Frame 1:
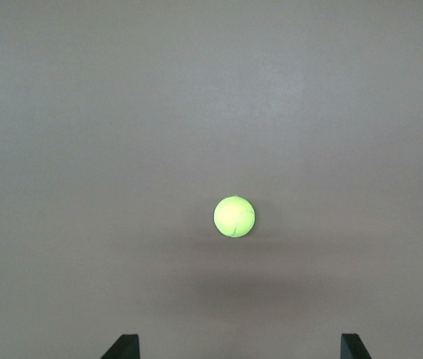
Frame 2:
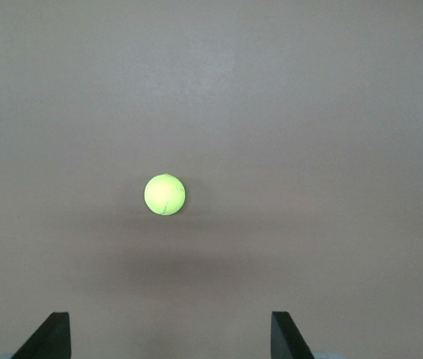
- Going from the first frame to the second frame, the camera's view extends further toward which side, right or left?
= right
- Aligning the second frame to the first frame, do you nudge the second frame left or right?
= right
